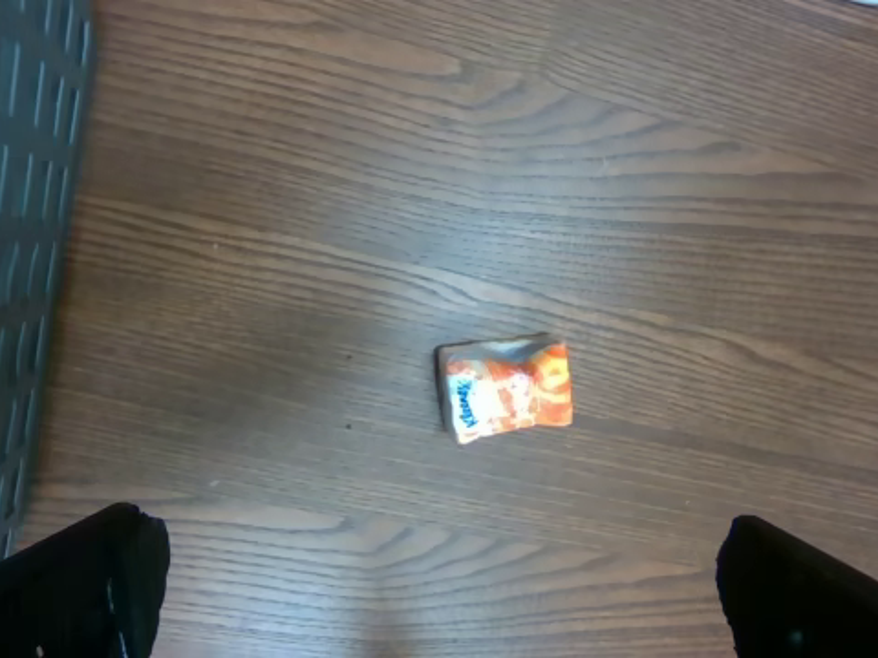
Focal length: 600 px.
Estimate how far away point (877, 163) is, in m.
0.393
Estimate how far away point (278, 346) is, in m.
0.350
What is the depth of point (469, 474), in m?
0.378
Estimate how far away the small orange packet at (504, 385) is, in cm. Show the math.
Real span ≈ 5.6 cm
Edges: (499, 341), (510, 430)
Apparent span = √((510 − 499)² + (430 − 341)²) = 90 px
Distance = focal length × real span / apparent span = 600 × 5.6 / 90 = 37.3 cm
